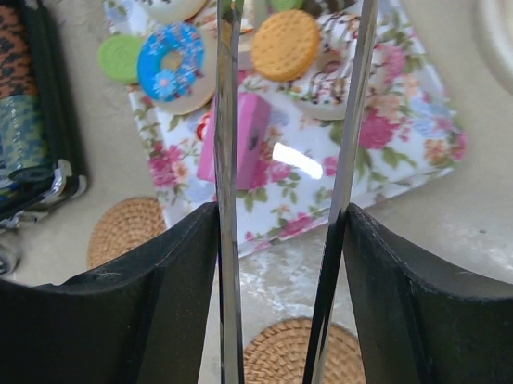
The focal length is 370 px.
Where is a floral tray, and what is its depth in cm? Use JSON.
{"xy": [388, 144], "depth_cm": 24.2}
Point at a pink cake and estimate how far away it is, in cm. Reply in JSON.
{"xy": [244, 137], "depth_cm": 24.5}
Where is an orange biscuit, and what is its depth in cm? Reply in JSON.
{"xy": [286, 43], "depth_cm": 22.7}
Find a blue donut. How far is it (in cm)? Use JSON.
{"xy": [170, 64], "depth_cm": 26.6}
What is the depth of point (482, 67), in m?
0.23
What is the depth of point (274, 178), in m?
0.26
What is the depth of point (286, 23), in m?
0.23
